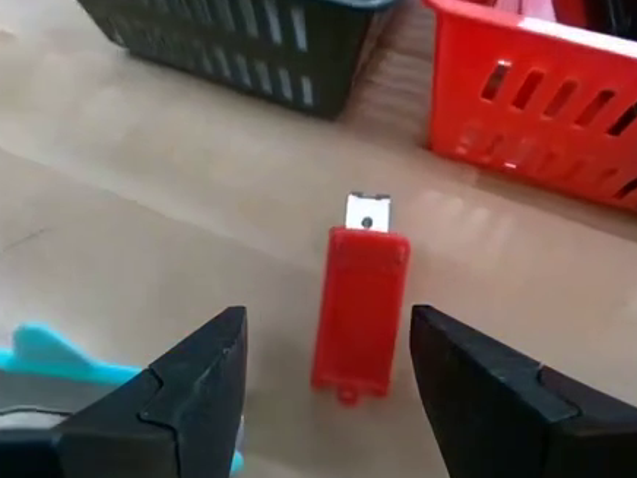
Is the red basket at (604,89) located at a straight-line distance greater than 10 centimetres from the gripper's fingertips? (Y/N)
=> N.
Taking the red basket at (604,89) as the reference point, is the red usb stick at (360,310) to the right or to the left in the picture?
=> Left.
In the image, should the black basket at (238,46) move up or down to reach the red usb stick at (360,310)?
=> Down.
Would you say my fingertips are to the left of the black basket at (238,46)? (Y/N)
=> N.
